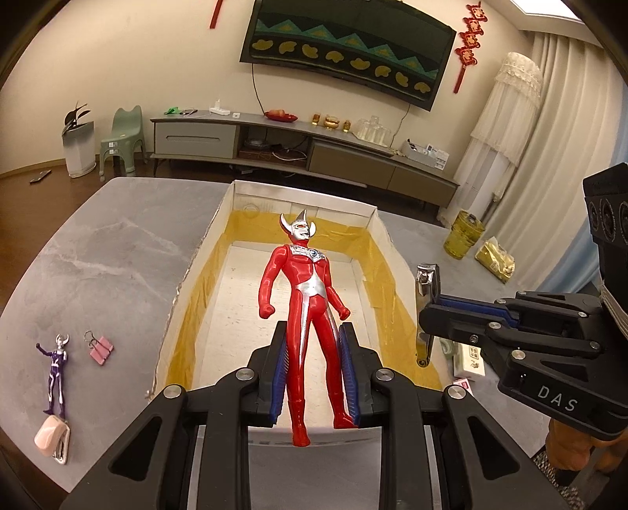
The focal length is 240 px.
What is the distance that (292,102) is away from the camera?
1.470 metres

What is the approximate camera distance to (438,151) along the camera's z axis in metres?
1.686

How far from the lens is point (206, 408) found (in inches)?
2.57

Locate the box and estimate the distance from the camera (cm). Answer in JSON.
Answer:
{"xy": [377, 220], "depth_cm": 35.0}

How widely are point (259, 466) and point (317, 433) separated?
0.074 meters

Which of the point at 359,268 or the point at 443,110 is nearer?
the point at 359,268

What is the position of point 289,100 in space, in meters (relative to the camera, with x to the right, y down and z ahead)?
(-0.183, -1.209, 1.459)

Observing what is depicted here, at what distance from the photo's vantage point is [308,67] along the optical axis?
121.5cm

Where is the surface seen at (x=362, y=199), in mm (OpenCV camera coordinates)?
(364, -492, 1728)

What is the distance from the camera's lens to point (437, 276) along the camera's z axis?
13.8 cm

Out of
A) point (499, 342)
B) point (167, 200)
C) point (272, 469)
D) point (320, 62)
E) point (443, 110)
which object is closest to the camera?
point (499, 342)

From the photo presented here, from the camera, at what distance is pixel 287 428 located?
213 millimetres

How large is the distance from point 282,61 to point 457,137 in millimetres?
1572

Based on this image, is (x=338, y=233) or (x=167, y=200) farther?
(x=167, y=200)

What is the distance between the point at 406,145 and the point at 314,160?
2.720 ft

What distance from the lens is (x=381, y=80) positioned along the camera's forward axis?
128.0cm

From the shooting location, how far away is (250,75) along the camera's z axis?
1282mm

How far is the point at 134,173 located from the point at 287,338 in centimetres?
199.6
